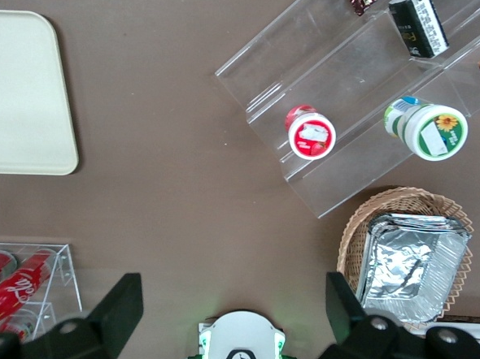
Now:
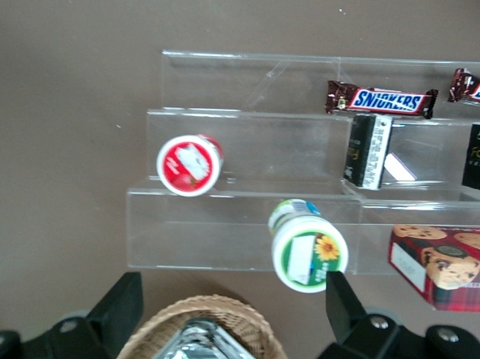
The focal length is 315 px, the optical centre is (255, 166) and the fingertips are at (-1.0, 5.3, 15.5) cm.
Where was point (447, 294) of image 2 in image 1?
out of view
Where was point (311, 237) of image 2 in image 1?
[431, 123]
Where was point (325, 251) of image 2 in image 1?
[447, 124]
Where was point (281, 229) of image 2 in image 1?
[406, 133]
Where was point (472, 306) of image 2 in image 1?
out of view
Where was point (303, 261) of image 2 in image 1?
[436, 140]
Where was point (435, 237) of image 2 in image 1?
out of view
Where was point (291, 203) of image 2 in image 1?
[394, 107]
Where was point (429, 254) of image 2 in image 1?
out of view
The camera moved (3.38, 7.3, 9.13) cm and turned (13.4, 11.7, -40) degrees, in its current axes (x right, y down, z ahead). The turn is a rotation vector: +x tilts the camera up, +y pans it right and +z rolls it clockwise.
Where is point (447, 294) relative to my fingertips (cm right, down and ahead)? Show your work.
Match in image 1: out of view, so can't triangulate
Depth ≈ 23.2 cm
Right of the camera ≈ 14.3 cm
Down from the camera ≈ 9.6 cm
From the fingertips = (right, down, depth) − fingertips = (14.3, 9.6, 23.2) − (-1.0, 5.3, 15.5) = (15.3, 4.3, 7.7) cm
Between the fingers? no
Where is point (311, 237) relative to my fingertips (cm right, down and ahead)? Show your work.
Match in image 1: (431, 123)
Lens distortion: small
With the camera's turn undone = (431, 123) rotated by (-13.4, -11.7, 40) degrees = (326, 288)
Parallax in y = 288 − 237 = 51 px
Pixels from centre = 288 − 166 = 122 px
Depth = (focal length × move down − pixels from centre × move ahead) ÷ parallax = (315 × 7.3 − 122 × 9.13) ÷ 51 = (2299.5 − 1113.86) ÷ 51 = 1185.64 ÷ 51 = 23.2 cm
Right of the camera = (x − centre x) × depth ÷ focal length = (311 − 255) × 23.2 ÷ 315 = 4.1 cm
Down from the camera = (y − centre y) × depth ÷ focal length = (237 − 166) × 23.2 ÷ 315 = 5.2 cm
From the fingertips = (right, down, depth) − fingertips = (4.1, 5.2, 23.2) − (-1.0, 5.3, 15.5) = (5.1, -0.1, 7.7) cm
Between the fingers? no
